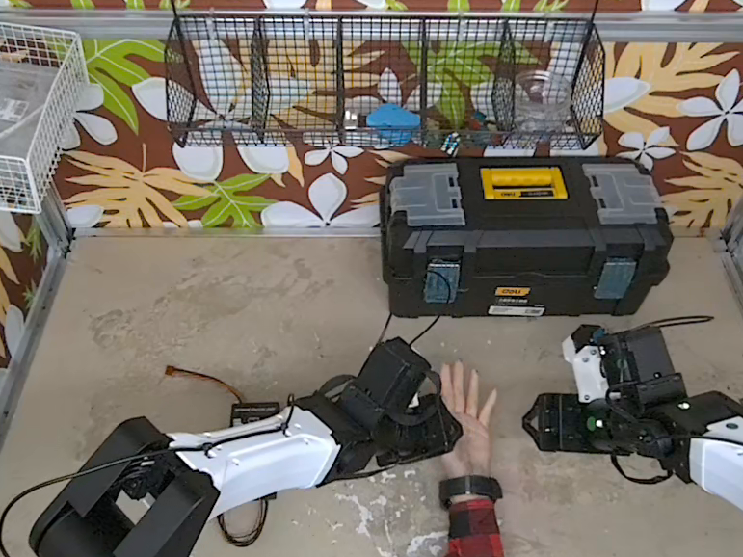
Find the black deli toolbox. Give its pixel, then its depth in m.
(462, 237), 0.987 m
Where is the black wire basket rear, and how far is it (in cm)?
(342, 66), 98.4 cm
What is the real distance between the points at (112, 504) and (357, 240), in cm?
76.0
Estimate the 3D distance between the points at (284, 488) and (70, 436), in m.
0.504
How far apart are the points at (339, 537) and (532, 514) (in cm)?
25.3
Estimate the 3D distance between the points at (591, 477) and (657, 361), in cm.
31.0
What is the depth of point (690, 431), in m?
0.611
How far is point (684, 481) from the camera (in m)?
0.629
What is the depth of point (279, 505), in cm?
91.5
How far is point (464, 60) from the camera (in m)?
0.977
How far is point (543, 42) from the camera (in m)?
0.956
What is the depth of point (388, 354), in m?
0.717
